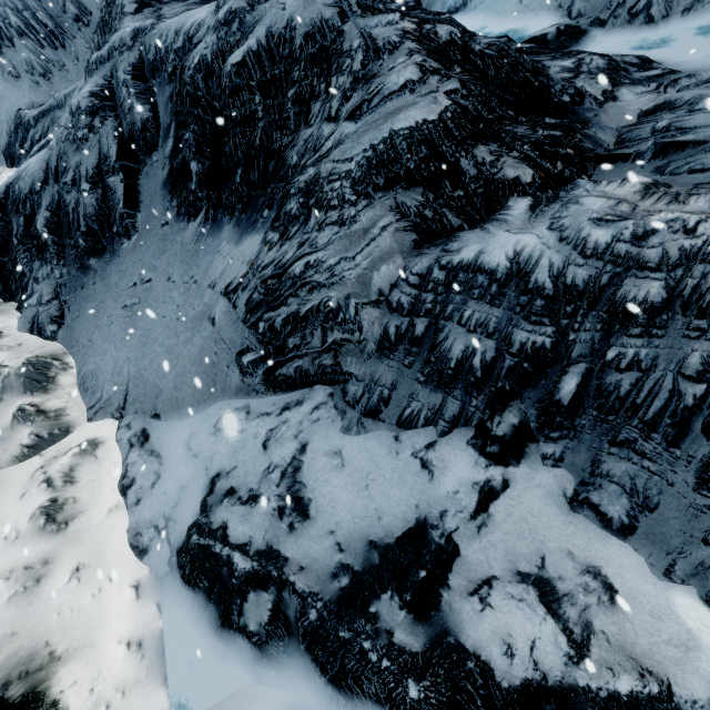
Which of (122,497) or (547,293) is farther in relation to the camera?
(122,497)

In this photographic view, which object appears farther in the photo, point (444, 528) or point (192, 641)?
point (192, 641)

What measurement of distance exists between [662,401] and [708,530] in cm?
94

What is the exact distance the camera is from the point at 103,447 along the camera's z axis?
16.9 feet

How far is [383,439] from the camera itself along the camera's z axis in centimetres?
388

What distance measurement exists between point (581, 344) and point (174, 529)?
189 inches

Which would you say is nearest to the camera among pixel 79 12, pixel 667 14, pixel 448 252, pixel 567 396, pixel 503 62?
pixel 567 396

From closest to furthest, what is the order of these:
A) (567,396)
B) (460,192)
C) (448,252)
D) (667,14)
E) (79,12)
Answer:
(567,396) < (448,252) < (460,192) < (667,14) < (79,12)

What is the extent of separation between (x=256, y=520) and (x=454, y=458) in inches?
82.2

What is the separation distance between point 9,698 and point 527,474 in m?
5.07

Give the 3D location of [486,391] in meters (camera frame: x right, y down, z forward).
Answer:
(1.24, 0.34, 3.34)

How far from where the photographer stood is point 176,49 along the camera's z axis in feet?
24.6

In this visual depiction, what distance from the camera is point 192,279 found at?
590 centimetres

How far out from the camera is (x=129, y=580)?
4.03 metres

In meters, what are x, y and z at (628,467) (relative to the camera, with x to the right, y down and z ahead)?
(2.15, 0.88, 2.79)

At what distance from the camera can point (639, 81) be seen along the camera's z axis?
4945 mm

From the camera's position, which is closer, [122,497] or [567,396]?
[567,396]

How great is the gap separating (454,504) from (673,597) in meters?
1.58

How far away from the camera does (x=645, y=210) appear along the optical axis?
288 cm

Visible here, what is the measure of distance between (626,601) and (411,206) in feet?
13.3

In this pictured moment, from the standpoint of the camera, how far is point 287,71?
5.00m

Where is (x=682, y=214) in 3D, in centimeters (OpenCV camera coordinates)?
(239, -102, 259)

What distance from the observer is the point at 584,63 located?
4.98 meters
